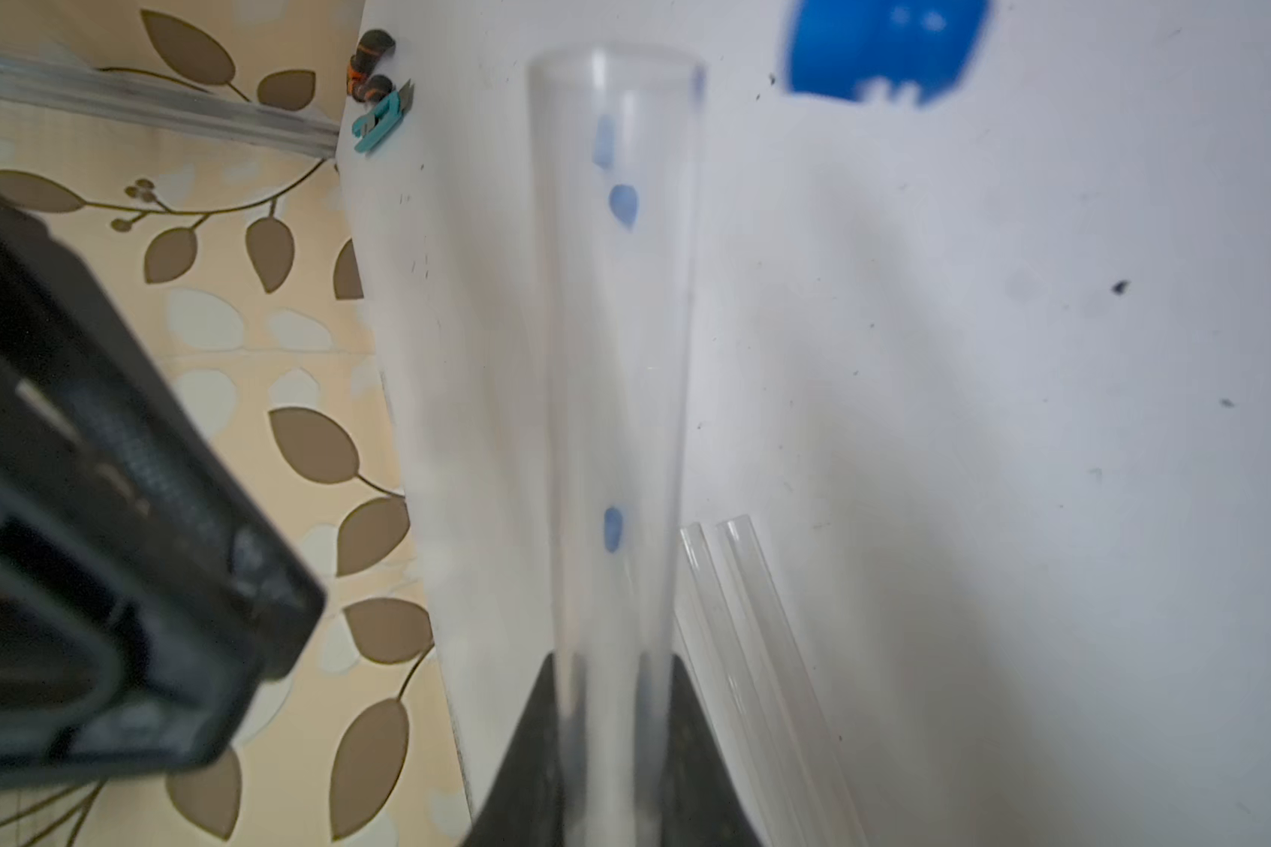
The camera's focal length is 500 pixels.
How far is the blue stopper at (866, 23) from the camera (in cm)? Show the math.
True size: about 6.1 cm
Endpoints: (797, 12), (976, 41)
Size in the image = sqrt((976 - 797)^2 + (41 - 12)^2) = 181 px
Depth = focal length * true size / size in the image = 500 * 6.1 / 181 = 16.9 cm
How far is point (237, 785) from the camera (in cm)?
46.4
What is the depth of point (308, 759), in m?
0.50
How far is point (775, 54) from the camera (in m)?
0.19
